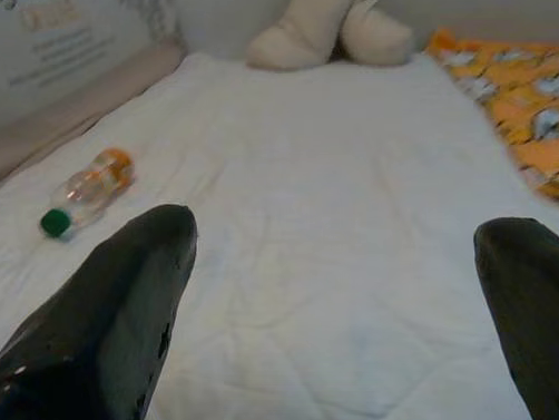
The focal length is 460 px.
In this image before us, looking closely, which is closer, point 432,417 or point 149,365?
point 149,365

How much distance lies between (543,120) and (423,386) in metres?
0.589

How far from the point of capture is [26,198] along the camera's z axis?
0.655 m

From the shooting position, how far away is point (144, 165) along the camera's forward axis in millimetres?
729

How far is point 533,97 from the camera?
0.856 m

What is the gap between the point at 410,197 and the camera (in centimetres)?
59.1

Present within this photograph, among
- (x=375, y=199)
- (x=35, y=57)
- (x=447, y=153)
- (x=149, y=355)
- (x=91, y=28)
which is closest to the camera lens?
(x=149, y=355)

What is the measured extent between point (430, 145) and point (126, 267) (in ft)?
2.362

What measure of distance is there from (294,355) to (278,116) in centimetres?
57.9

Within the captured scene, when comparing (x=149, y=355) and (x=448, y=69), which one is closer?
(x=149, y=355)

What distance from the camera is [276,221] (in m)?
0.562

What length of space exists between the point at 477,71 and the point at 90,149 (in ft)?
2.848

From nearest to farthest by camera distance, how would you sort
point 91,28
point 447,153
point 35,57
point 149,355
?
point 149,355 → point 447,153 → point 35,57 → point 91,28

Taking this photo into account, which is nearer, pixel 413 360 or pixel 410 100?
pixel 413 360

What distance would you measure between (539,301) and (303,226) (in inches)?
18.66

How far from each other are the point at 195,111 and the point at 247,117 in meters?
0.120

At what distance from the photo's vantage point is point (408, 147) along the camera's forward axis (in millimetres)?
728

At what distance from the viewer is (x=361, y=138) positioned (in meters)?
0.771

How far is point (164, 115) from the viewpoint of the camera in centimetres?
93.1

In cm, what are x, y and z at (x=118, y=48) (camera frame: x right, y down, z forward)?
(-38.6, -38.9, 109.4)

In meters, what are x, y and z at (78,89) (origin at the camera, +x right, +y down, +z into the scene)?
(-0.413, -0.248, 0.943)

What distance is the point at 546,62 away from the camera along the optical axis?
109.4 cm

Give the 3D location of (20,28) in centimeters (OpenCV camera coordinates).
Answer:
(-45.6, -32.1, 80.5)
